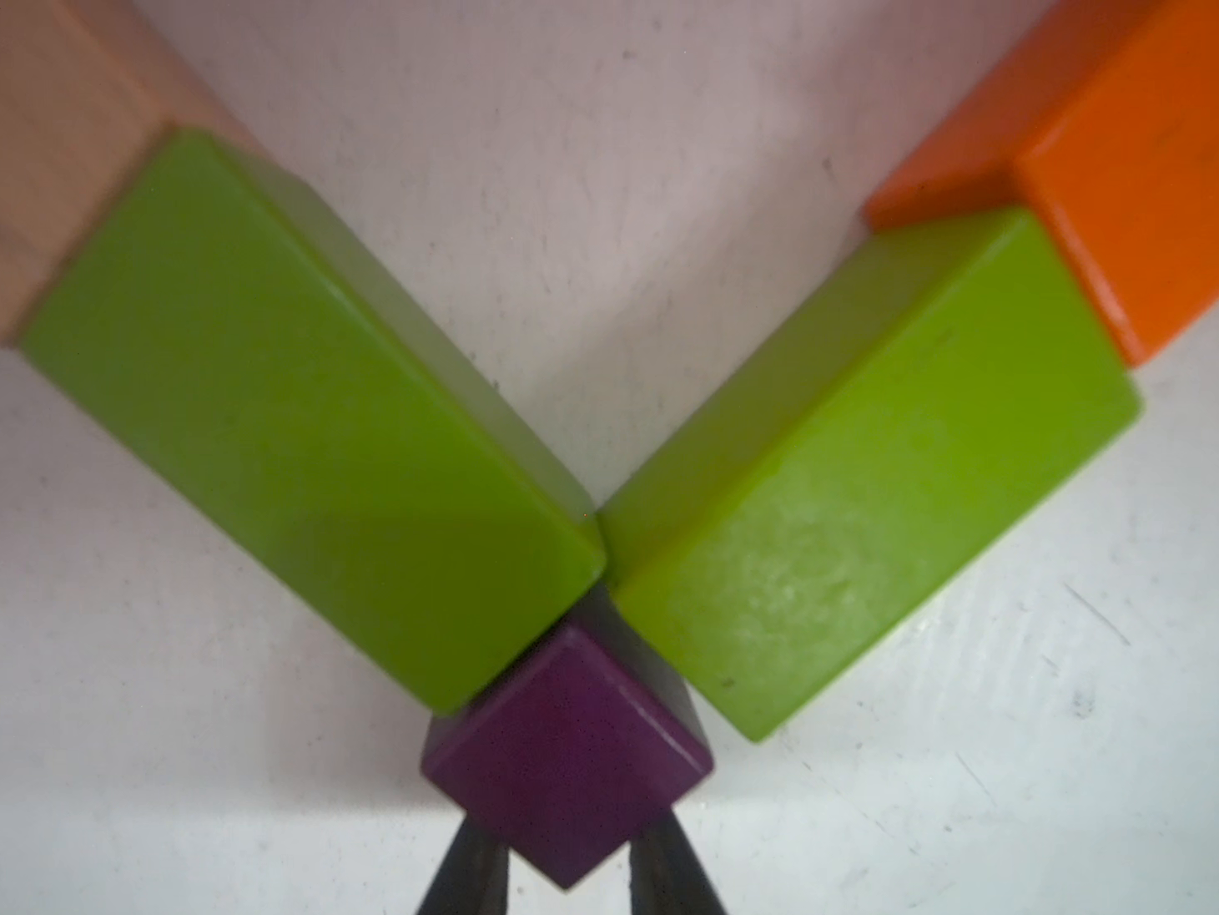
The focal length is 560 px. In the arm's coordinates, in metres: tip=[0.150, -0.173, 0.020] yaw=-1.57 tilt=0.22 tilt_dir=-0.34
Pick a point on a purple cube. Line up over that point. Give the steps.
Purple cube: pixel (566, 753)
Spot straight below the gripper: (561, 809)
Offset right in the image ≈ 0.000 m
Offset up in the image ≈ 0.021 m
Image right, in the arm's axes = (cos(yaw), sin(yaw)) = (cos(-1.57), sin(-1.57)) = (0.001, -1.000)
Image up, in the arm's axes = (-sin(yaw), cos(yaw)) = (1.000, 0.001)
Move = offset right · image right + offset up · image up = 0.000 · (0.001, -1.000) + 0.021 · (1.000, 0.001) = (0.021, 0.000) m
New position = tip + move = (0.150, -0.173) + (0.021, 0.000) = (0.171, -0.173) m
Length of the move = √(0.021² + 0.000²) = 0.021 m
Already lined up (within 0.02 m)? 0.021 ≥ 0.02, so no
